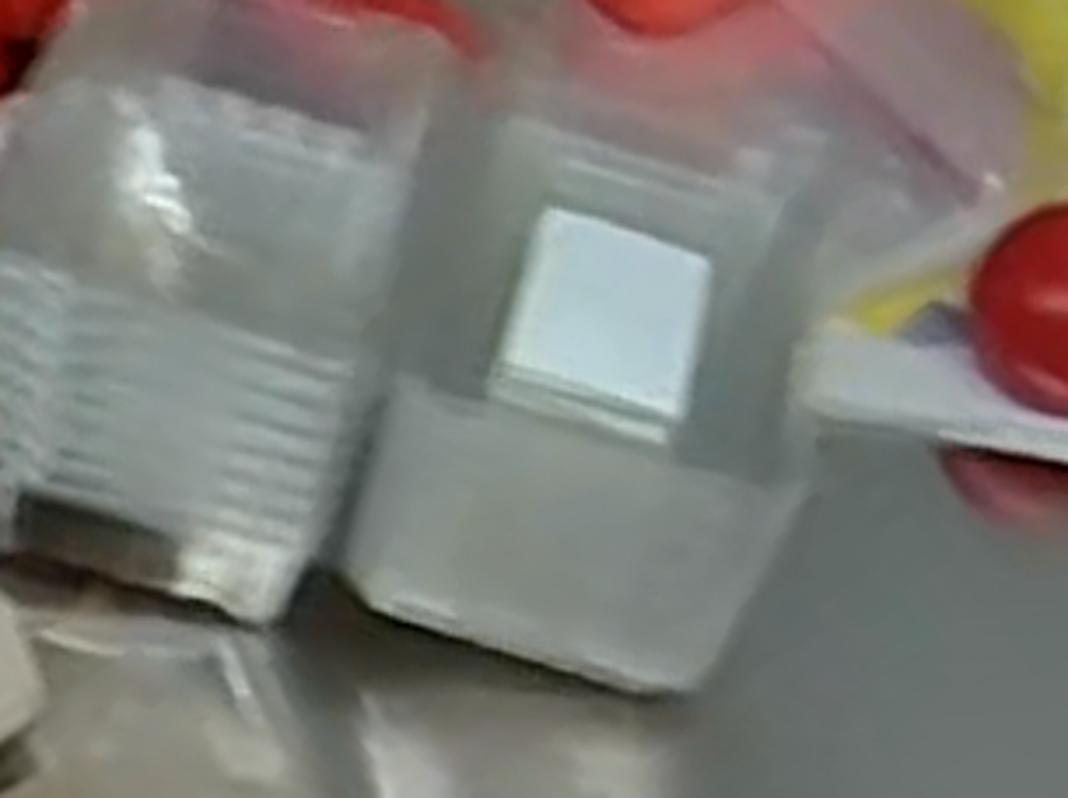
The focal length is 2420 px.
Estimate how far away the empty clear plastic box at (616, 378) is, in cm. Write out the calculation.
Edges: (692, 106), (562, 677)
Actual span ≈ 20.7 cm
Span in the image = sqrt((692 - 562)^2 + (677 - 106)^2) = 586 px
Depth = focal length * actual span / span in the image = 2420 * 20.7 / 586 = 85.5 cm
